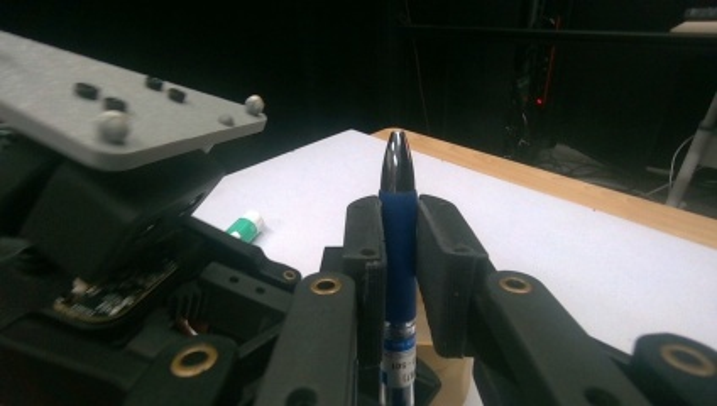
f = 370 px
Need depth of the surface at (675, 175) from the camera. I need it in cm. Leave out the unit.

145.9

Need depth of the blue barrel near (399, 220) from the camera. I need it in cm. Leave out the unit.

11.1

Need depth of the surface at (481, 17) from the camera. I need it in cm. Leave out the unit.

130.0

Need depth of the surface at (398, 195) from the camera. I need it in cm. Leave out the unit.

11.1

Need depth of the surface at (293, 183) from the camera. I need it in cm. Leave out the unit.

48.4

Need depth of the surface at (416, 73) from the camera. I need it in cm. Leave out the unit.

147.1

